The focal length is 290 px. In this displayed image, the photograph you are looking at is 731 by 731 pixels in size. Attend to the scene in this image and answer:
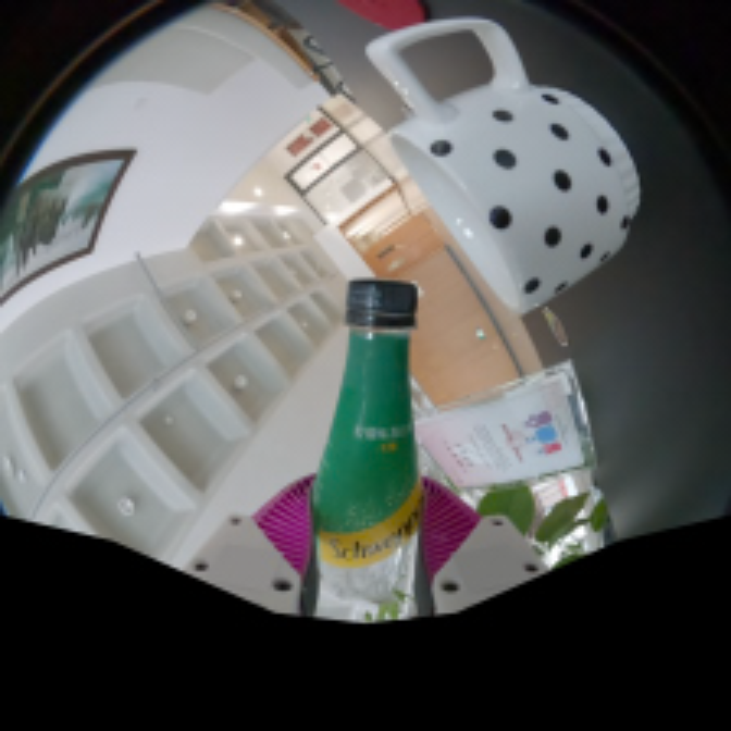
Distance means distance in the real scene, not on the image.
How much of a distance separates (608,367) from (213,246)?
532.0 cm

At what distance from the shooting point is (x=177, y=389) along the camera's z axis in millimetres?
2666

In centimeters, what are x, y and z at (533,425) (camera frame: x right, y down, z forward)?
(27.1, 9.9, 39.6)

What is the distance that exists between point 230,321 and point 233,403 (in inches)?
50.93

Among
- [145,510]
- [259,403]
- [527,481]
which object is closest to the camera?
[527,481]

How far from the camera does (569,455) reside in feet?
1.272

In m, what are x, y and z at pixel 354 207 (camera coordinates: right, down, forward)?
(-0.316, -4.206, 6.812)

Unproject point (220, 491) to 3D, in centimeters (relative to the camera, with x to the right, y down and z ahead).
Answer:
(-134.2, 116.6, 219.3)

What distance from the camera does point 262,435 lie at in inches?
116.19

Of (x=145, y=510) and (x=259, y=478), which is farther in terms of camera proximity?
(x=259, y=478)

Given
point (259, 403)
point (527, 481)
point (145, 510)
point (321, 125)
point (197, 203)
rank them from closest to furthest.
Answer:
point (527, 481) < point (145, 510) < point (197, 203) < point (259, 403) < point (321, 125)

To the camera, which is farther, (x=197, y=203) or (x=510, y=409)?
(x=197, y=203)

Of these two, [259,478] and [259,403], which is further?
[259,403]

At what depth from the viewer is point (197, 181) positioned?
2.133 metres

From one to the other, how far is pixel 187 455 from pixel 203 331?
169.0 centimetres

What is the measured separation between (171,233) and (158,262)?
415 millimetres

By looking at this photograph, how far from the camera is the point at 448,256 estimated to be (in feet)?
22.152

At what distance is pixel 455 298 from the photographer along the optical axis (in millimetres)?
7168

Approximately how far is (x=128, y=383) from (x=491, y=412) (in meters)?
3.118

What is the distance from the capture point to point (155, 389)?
2138 millimetres

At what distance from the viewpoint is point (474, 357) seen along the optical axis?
7.712 metres

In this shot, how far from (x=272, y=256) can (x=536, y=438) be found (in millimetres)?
5737

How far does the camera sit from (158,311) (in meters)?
2.518
